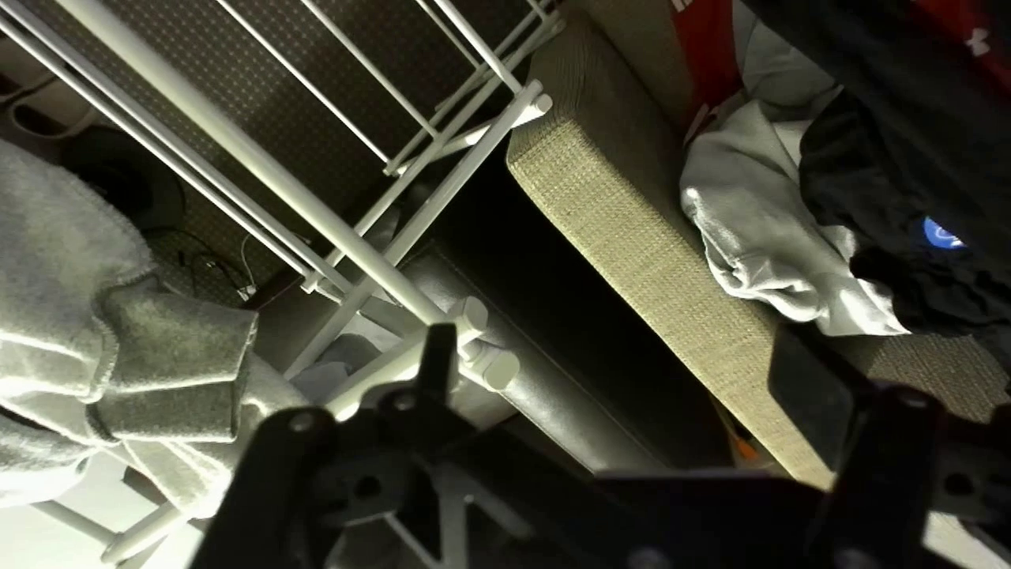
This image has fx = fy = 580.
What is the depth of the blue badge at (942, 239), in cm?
52.1
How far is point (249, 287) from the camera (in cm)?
156.2
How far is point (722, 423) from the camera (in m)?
1.080
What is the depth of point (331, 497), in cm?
10.7
